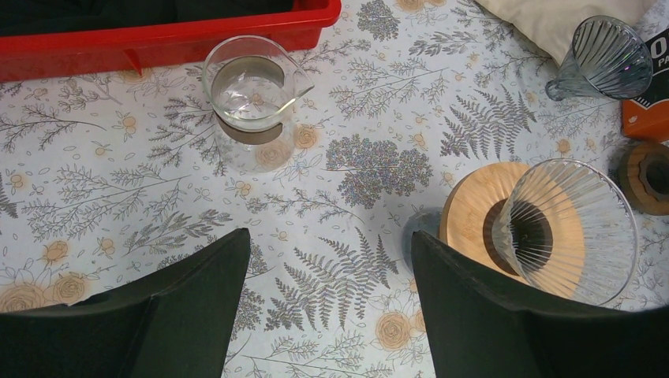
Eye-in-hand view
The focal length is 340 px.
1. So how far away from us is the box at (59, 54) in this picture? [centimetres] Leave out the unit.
30.2
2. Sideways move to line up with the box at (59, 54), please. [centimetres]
24.7 left
